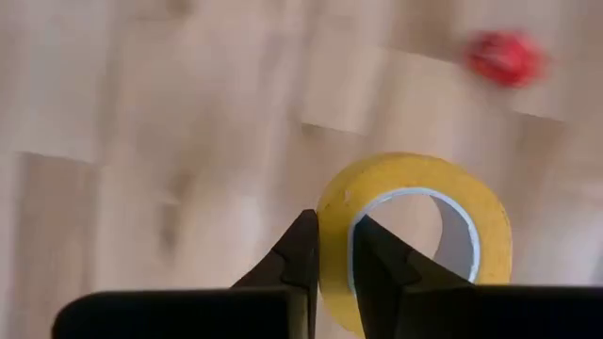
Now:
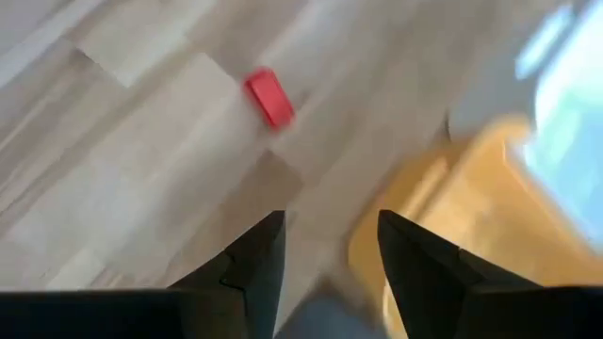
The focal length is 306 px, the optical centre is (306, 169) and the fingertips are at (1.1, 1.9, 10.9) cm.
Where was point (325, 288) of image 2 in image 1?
out of view
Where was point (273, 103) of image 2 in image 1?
[516, 61]
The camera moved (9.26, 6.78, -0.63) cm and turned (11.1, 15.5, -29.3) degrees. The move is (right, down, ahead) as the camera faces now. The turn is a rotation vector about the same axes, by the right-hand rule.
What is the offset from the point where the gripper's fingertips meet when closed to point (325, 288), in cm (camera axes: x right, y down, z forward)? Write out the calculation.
Match in image 1: out of view, so can't triangulate
Depth ~ 23.1 cm
Right of the camera = (x - centre x) * depth / focal length = (325 - 306) * 23.1 / 306 = 1.4 cm
Down from the camera = (y - centre y) * depth / focal length = (288 - 169) * 23.1 / 306 = 9.0 cm
From the fingertips = (right, down, depth) - fingertips = (1.4, 9.0, 23.1) - (1.1, 1.9, 10.9) = (0.3, 7.1, 12.2) cm
Would the fingertips close on that exact spot? no
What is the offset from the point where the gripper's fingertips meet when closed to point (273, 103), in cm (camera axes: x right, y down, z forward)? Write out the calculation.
Match in image 1: (516, 61)
Lens distortion: small
Corrected for the turn = (516, 61) rotated by (-11.1, -15.5, 29.3) degrees = (419, 211)
Parallax in x = 419 - 273 = 146 px
Pixels from centre = 419 - 306 = 113 px
Depth = (focal length * move right - pixels from centre * move ahead) / parallax = (306 * 9.26 - 113 * (-0.63)) / 146 = (2833.56 - (-71.19)) / 146 = 2904.75 / 146 = 19.9 cm
Right of the camera = (x - centre x) * depth / focal length = (273 - 306) * 19.9 / 306 = -2.1 cm
Down from the camera = (y - centre y) * depth / focal length = (103 - 169) * 19.9 / 306 = -4.3 cm
From the fingertips = (right, down, depth) - fingertips = (-2.1, -4.3, 19.9) - (1.1, 1.9, 10.9) = (-3.2, -6.2, 9.0) cm
Would the fingertips close on that exact spot? no
